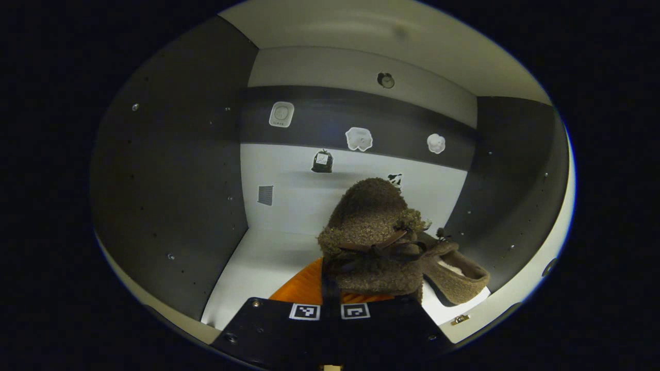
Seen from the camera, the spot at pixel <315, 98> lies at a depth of 23.4 centimetres.
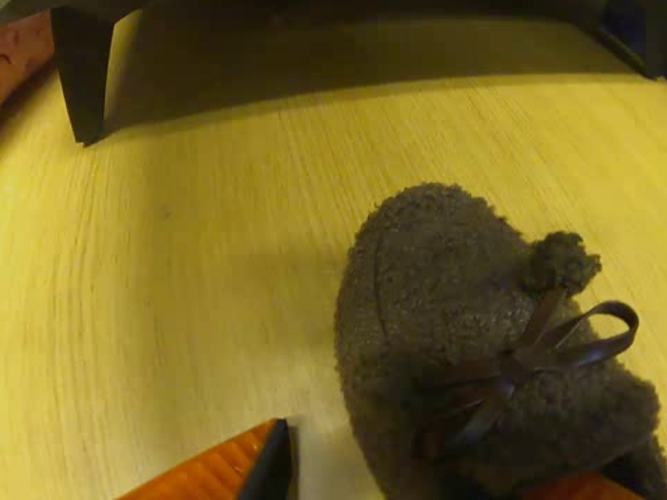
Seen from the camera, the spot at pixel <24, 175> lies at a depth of 23.4 centimetres.
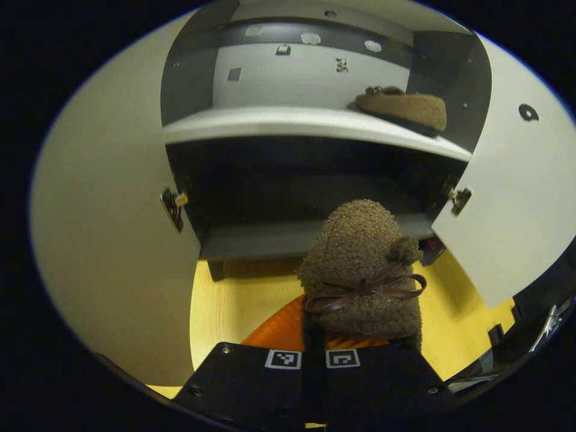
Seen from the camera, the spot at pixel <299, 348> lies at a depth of 7.6 centimetres.
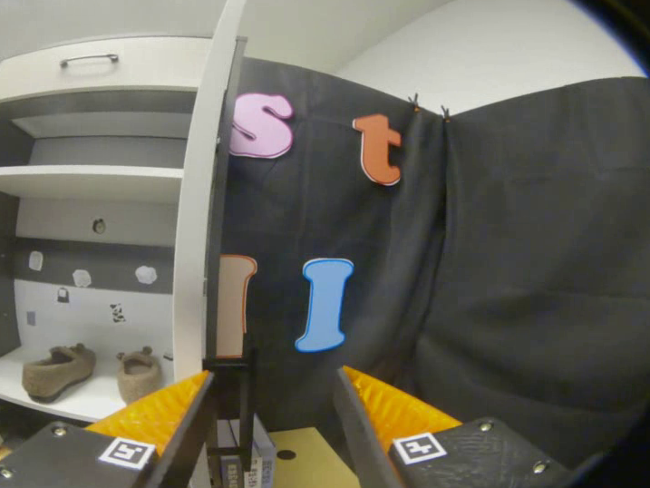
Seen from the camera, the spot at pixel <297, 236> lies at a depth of 73.3 centimetres.
